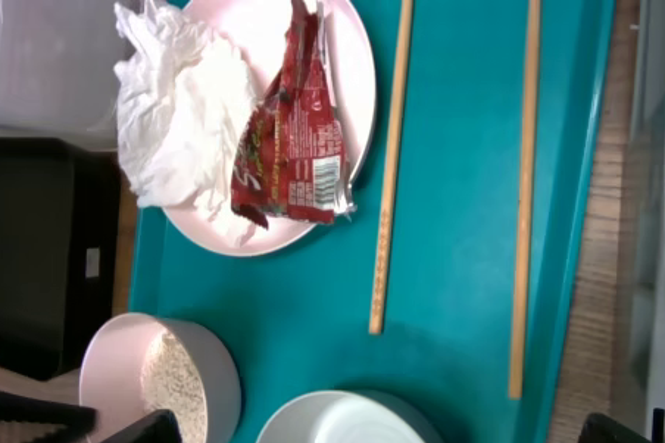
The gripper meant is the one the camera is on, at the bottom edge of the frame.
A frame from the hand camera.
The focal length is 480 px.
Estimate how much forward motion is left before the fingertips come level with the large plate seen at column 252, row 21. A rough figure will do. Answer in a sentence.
Only counting the approach direction, the large plate seen at column 252, row 21 is forward of the fingertip plane by 28 cm.
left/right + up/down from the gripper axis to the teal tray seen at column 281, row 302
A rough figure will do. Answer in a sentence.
The alignment correction needed for the teal tray seen at column 281, row 302 in the gripper's own frame is 6 cm to the left and 8 cm down.
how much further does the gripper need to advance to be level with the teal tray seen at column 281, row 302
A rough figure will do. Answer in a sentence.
The remaining forward travel before the fingers are even with the teal tray is 20 cm.
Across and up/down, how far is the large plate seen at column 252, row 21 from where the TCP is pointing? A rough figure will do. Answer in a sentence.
The gripper is lined up with the large plate seen at column 252, row 21 once it moves 9 cm to the left and 9 cm up.
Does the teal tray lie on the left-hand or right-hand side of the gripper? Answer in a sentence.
Relative to my fingers, the teal tray is on my left.
